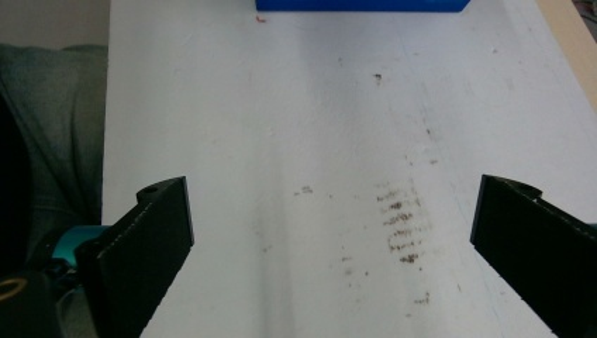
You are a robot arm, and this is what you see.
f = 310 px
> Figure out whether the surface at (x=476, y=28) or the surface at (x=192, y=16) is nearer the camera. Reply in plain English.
The surface at (x=192, y=16).
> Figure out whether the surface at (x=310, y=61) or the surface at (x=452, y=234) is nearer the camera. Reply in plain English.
The surface at (x=452, y=234).
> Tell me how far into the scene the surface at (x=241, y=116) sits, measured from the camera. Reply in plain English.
I'd estimate 11.0 inches.
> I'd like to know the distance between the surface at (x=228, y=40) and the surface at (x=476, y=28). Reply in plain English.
Estimated: 11.3 inches.
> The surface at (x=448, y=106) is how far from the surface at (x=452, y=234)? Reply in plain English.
Somewhere around 5.2 inches.
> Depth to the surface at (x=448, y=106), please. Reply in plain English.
Roughly 12.4 inches.
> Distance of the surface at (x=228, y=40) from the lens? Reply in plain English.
Close to 12.0 inches.
